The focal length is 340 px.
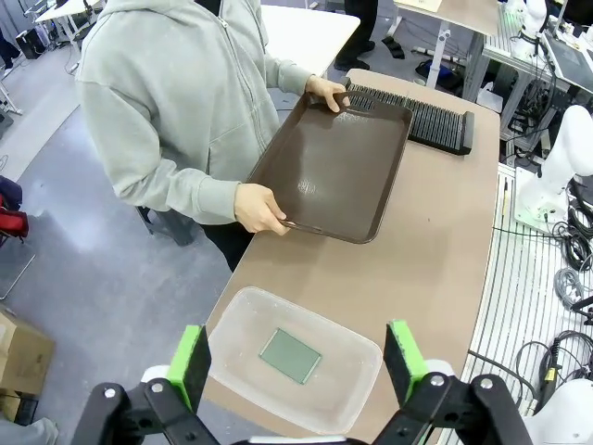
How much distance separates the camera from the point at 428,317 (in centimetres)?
72.4

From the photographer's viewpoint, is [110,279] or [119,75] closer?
[119,75]

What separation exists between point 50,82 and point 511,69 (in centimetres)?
462.5

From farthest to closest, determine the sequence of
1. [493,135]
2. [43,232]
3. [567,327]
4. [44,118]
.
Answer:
[44,118], [43,232], [493,135], [567,327]

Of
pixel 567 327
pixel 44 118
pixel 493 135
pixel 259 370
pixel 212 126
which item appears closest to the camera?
pixel 212 126

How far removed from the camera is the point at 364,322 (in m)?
0.731

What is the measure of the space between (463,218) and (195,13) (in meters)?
0.810

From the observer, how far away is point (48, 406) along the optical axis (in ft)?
4.420

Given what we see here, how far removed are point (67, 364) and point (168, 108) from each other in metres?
1.760

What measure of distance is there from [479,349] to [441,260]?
11.55 inches

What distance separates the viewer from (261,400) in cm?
58.2

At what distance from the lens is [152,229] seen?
1.844 meters

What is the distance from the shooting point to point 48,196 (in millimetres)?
2102

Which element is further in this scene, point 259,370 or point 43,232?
point 43,232

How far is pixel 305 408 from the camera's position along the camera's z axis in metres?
0.650

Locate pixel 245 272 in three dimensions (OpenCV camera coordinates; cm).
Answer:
(-12.8, 11.1, 80.7)

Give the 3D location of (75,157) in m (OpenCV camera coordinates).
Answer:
(-1.794, -0.562, 2.250)

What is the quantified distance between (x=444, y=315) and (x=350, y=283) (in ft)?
0.794

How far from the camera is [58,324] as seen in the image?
1.608 m

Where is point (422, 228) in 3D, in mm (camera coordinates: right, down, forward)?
(330, 5, 835)

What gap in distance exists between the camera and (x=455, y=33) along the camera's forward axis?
2.827 metres

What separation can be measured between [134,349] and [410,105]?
1706mm

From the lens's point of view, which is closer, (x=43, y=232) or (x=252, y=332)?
(x=252, y=332)
